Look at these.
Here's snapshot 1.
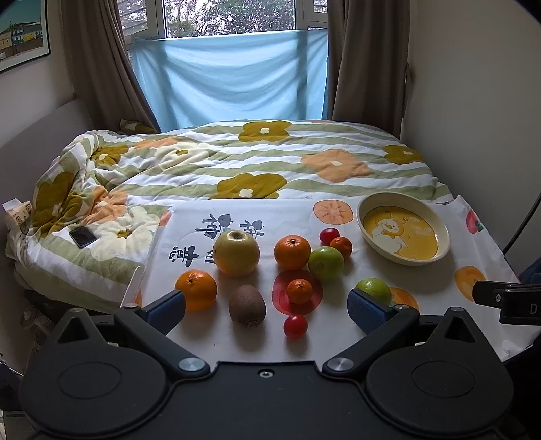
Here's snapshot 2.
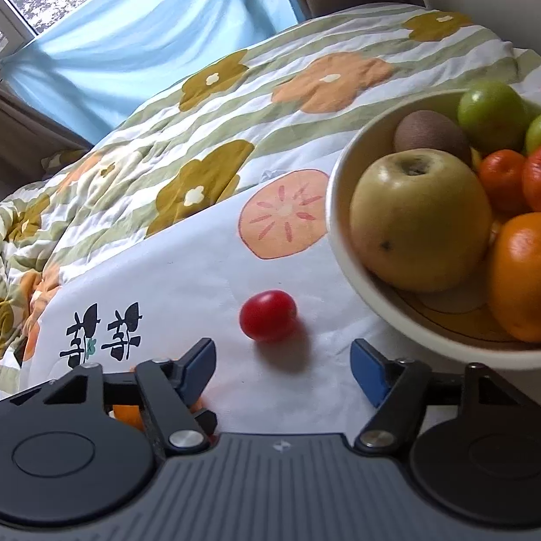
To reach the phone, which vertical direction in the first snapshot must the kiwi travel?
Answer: Up
